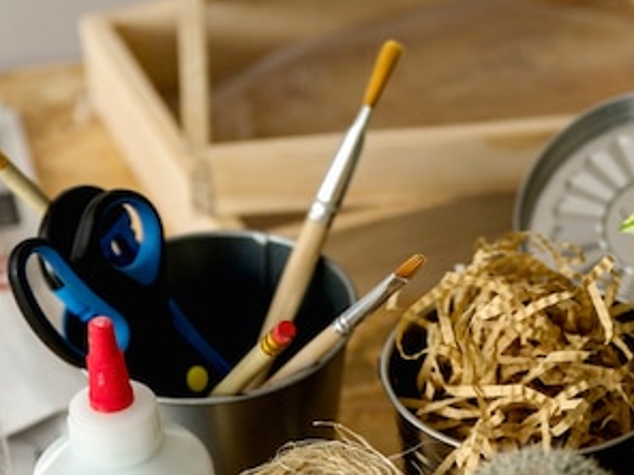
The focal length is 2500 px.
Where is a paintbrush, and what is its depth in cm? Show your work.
Pixel: (328, 197)
Edge pixels: (264, 332), (395, 43)
Size in pixels = √((395 − 264)² + (332 − 43)²) = 317 px
Physical size ≈ 11.9 cm
Depth = focal length × physical size ÷ size in pixels = 2500 × 11.9 ÷ 317 = 93.8 cm
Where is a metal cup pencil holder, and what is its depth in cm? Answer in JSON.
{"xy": [232, 328], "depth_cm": 98.7}
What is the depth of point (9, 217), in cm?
119.5
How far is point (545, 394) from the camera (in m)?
0.872
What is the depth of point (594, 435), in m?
0.878
